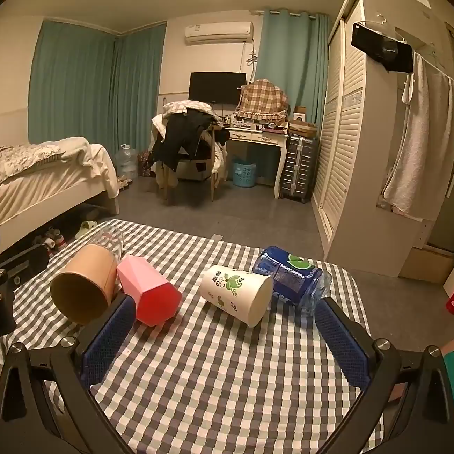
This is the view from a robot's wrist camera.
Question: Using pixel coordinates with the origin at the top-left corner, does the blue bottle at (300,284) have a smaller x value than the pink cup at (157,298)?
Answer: No.

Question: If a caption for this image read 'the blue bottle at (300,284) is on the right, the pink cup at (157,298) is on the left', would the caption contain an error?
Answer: No.

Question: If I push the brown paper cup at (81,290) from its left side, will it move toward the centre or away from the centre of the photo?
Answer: Toward the centre.

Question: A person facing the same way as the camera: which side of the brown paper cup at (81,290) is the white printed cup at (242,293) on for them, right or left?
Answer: Right.

